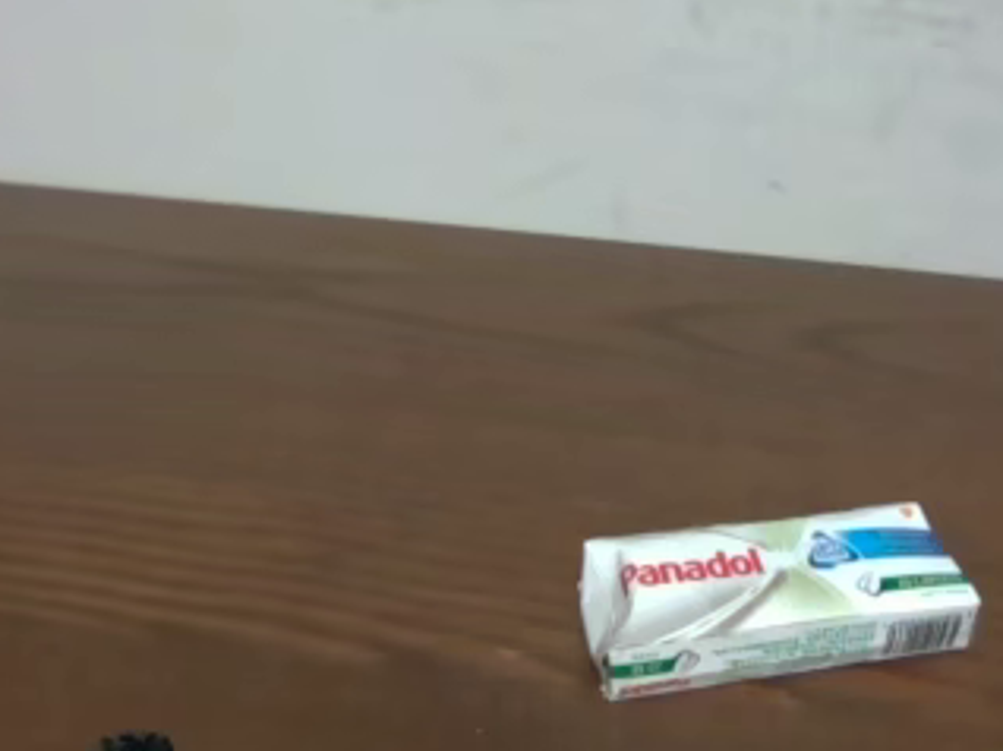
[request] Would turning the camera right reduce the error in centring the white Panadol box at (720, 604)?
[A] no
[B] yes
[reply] B
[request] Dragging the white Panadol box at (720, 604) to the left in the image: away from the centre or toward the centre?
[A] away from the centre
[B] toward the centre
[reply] B
